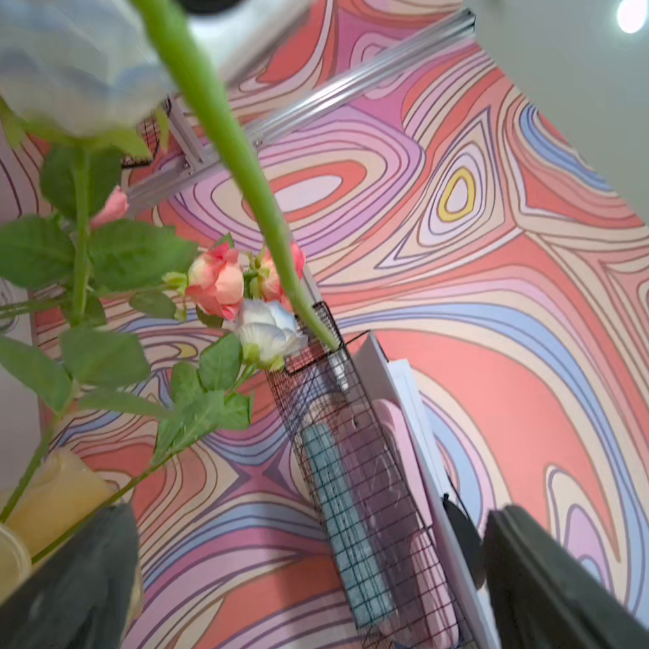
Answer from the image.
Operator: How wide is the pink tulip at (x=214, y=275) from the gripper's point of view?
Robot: A gripper closing on the pink tulip at (x=214, y=275) needs an opening of about 5.2 centimetres.
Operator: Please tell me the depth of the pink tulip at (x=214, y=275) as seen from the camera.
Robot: The camera sees the pink tulip at (x=214, y=275) at a depth of 40.6 centimetres.
